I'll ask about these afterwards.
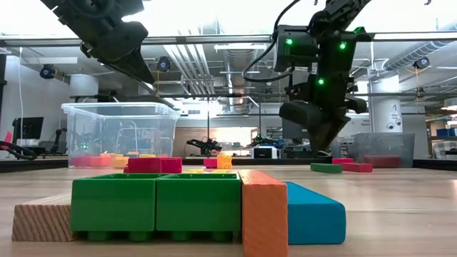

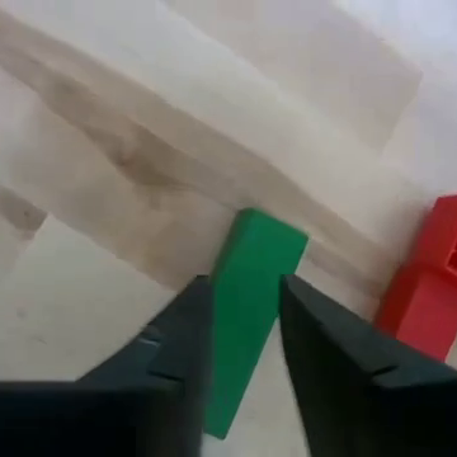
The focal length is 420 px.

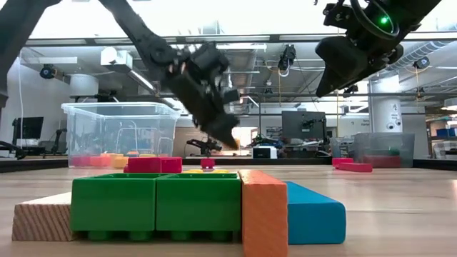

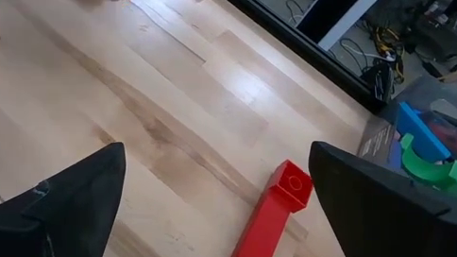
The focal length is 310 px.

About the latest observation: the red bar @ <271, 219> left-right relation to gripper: right
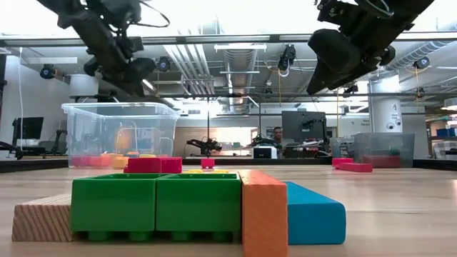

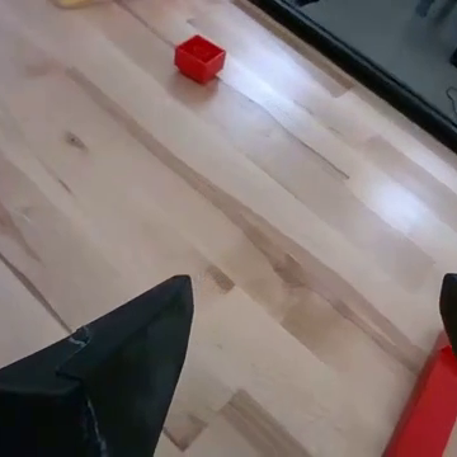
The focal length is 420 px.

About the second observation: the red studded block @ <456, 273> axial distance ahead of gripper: 35 mm
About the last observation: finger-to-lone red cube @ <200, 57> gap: 310 mm
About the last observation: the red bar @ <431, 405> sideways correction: right 72 mm
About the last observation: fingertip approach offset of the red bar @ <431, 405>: 90 mm
